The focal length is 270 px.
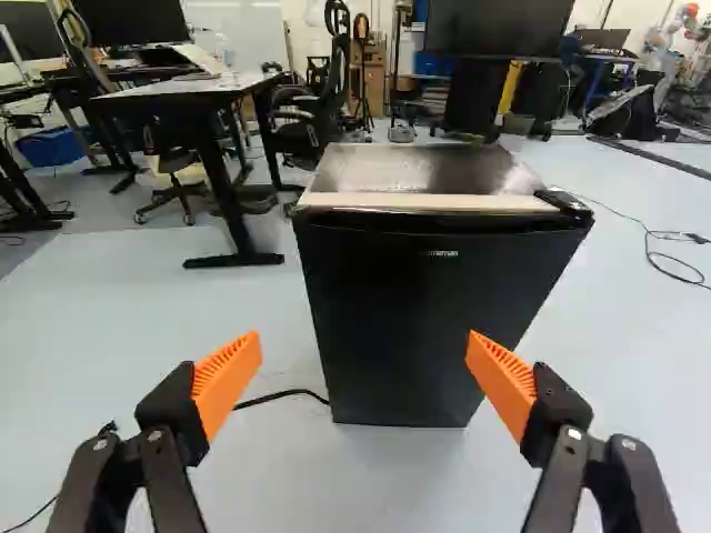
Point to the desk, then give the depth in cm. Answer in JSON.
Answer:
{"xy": [184, 92], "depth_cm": 96.0}

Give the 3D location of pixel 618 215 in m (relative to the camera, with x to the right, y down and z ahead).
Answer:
(2.097, -0.518, 2.178)

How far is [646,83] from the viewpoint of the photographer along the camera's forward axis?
3595 millimetres

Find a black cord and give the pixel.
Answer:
(283,393)

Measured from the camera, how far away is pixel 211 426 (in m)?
0.12

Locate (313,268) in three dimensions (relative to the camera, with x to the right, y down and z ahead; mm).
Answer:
(-96, -17, 479)

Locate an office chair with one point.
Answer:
(304,127)

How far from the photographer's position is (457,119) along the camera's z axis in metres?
3.57

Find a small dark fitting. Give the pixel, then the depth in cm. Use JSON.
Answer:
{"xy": [566, 201], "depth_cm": 42.9}

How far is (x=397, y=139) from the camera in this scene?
11.599ft

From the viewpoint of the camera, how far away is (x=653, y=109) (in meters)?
3.68

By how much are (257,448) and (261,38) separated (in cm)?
553.0

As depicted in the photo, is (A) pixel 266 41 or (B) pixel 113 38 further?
(A) pixel 266 41

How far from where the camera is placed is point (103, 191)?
2.41 metres

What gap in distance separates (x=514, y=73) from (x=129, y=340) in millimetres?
5027

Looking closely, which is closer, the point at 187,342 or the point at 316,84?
the point at 187,342

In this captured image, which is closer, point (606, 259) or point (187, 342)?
point (187, 342)

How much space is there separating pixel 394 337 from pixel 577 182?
3.21 meters

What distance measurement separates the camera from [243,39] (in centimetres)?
403.3

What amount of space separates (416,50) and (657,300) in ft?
14.67

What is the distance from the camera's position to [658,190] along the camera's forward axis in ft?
8.60

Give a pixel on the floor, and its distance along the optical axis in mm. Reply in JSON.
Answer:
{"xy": [99, 332], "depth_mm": 1208}
